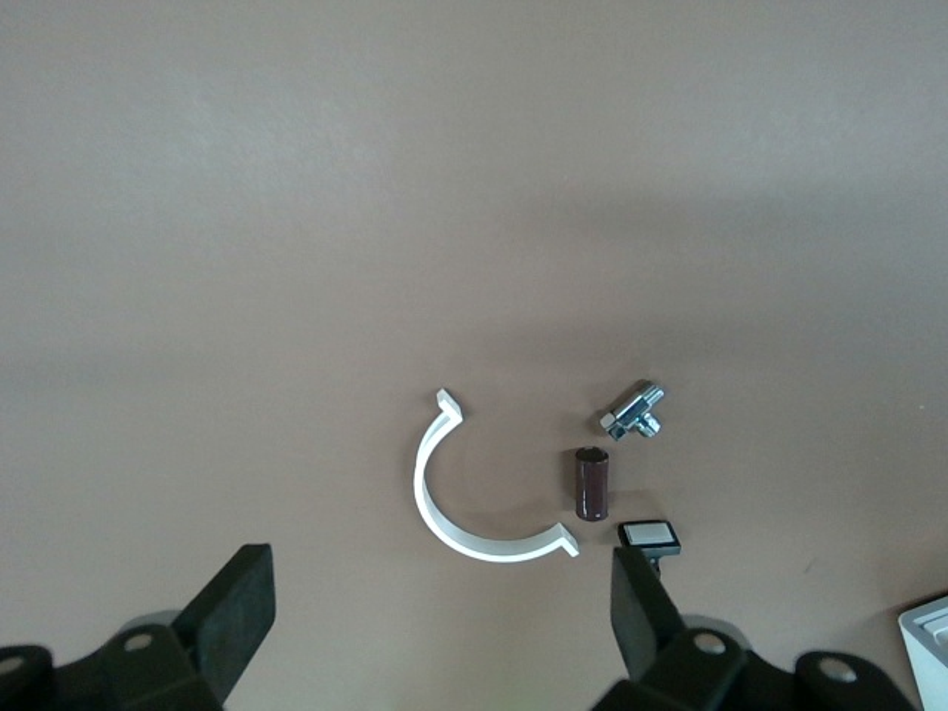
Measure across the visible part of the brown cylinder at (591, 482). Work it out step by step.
True span ≈ 6.7 cm
Edges: (591, 448), (591, 522)
Span in the image = 522 - 448 = 74 px
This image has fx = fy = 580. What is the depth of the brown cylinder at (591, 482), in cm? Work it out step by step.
Depth = focal length * true span / span in the image = 580 * 6.7 / 74 = 52.5 cm
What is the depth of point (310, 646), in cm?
58.4
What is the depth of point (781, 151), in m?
0.449
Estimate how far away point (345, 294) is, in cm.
47.4
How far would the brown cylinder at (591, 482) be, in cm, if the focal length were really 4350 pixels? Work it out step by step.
Depth = focal length * true span / span in the image = 4350 * 6.7 / 74 = 393.9 cm
